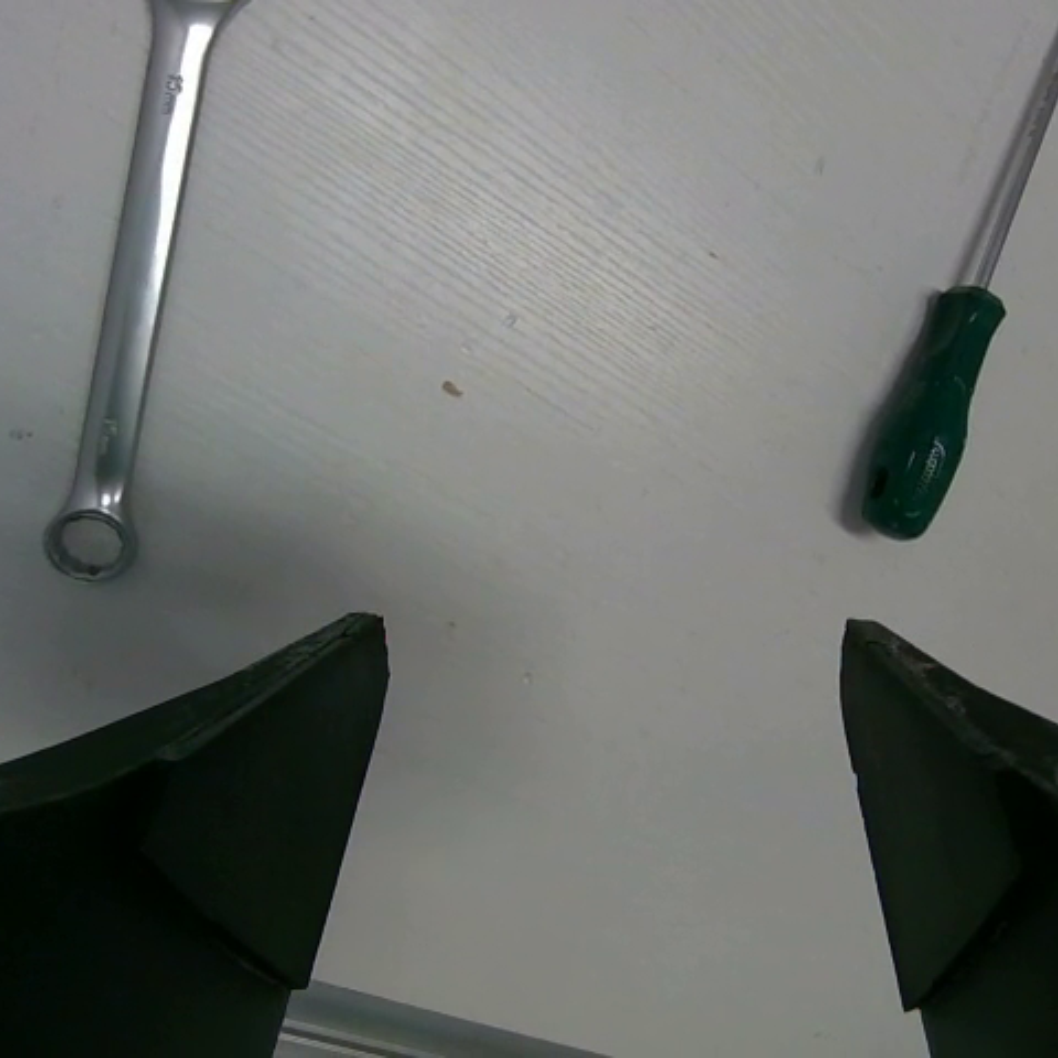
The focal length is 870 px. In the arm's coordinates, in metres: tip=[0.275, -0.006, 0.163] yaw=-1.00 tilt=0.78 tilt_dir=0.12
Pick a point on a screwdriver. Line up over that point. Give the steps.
Screwdriver: at (918, 441)
Where the gripper would land: (444, 505)
Gap right in the picture: about 0.168 m
Gap up in the picture: about 0.018 m
Picture right, in the arm's axes = (cos(yaw), sin(yaw)) = (cos(-1.00), sin(-1.00)) = (0.540, -0.841)
Picture up, in the arm's axes = (-sin(yaw), cos(yaw)) = (0.841, 0.540)
Move = gap right * picture right + gap up * picture up = 0.168 * (0.540, -0.841) + 0.018 * (0.841, 0.540) = (0.106, -0.132) m
Goal = tip + move = (0.275, -0.006) + (0.106, -0.132) = (0.381, -0.138) m
Length of the move = sqrt(0.106^2 + (-0.132)^2) = 0.169 m
Lined up to begin with (within 0.02 m)? 0.169 >= 0.02, so no
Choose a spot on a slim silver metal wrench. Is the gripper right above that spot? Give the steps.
Slim silver metal wrench: at (91, 538)
Where the gripper would land: (444, 505)
Gap right in the picture: about -0.102 m
Gap up in the picture: about -0.003 m
Picture right, in the arm's axes = (cos(yaw), sin(yaw)) = (cos(-1.00), sin(-1.00)) = (0.540, -0.841)
Picture up, in the arm's axes = (-sin(yaw), cos(yaw)) = (0.841, 0.540)
Move = gap right * picture right + gap up * picture up = -0.102 * (0.540, -0.841) + (-0.003) * (0.841, 0.540) = (-0.058, 0.084) m
Goal = tip + move = (0.275, -0.006) + (-0.058, 0.084) = (0.217, 0.078) m
Length of the move = sqrt((-0.058)^2 + 0.084^2) = 0.102 m
Lined up (within 0.02 m)? 0.102 >= 0.02, so no
